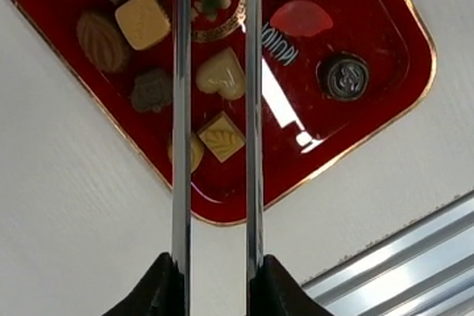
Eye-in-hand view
If you ran np.fliplr on the photo, which side would the red tray at pixel column 378, row 28 appear on, left or right?
Left.
If you cut the photo in half but wanted to keep the part of the red tray at pixel column 378, row 28, which half would you keep, left or right?
Right.
